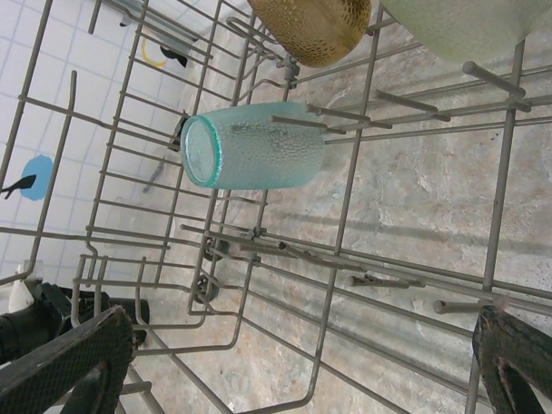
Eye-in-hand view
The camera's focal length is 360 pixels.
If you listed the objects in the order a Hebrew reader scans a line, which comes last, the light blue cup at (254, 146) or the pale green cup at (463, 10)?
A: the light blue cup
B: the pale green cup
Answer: A
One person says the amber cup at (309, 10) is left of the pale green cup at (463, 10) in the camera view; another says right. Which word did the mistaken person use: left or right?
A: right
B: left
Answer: A
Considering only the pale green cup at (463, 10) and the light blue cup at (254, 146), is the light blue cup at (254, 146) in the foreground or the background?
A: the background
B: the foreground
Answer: A
